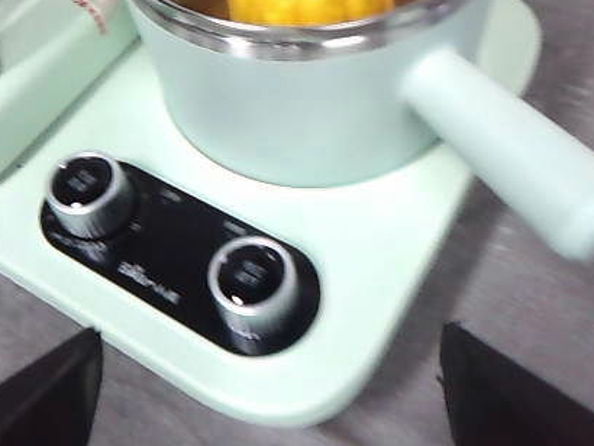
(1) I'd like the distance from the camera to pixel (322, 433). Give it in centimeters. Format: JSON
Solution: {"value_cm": 28.6}
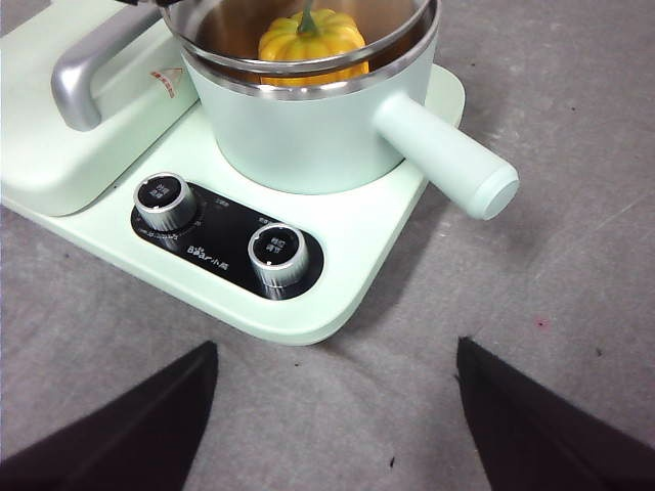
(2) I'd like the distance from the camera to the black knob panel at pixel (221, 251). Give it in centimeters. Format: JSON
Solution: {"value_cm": 28.2}
